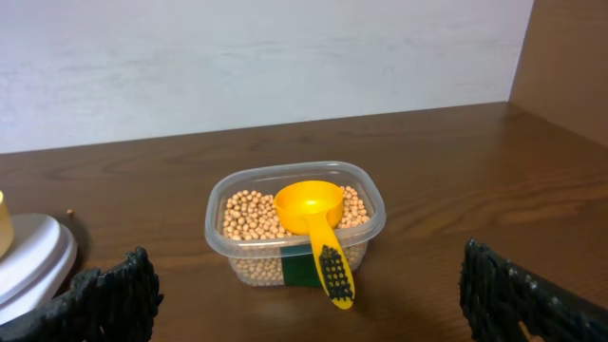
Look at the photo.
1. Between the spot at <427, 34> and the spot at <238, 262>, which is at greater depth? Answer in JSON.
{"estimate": "spot at <427, 34>"}
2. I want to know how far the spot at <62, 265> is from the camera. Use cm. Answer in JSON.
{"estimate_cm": 30}
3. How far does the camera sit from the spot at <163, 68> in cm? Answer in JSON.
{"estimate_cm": 53}
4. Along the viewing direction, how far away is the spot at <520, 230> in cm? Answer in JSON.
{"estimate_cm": 34}
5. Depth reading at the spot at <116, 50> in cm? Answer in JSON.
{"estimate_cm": 51}
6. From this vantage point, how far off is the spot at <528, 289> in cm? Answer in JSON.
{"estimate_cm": 7}
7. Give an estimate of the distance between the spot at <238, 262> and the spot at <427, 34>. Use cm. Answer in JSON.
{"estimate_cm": 54}
